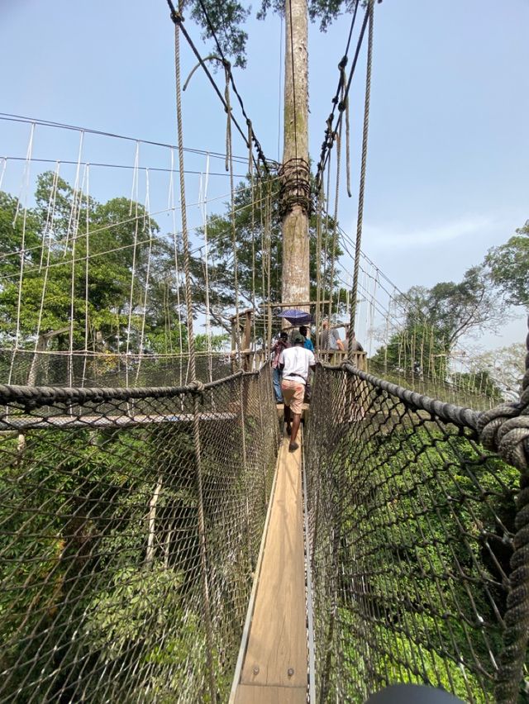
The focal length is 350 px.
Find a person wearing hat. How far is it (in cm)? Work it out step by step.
Location: (295, 384)
Endpoints: (290, 451), (298, 332)
Span in the image = sqrt((298 - 290)^2 + (451 - 332)^2) = 119 px
Real span ≈ 159.0 cm
Depth = focal length * real span / span in the image = 350 * 159.0 / 119 = 467.6 cm
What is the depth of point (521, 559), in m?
1.29
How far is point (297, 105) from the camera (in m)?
5.51
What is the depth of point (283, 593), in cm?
274.8
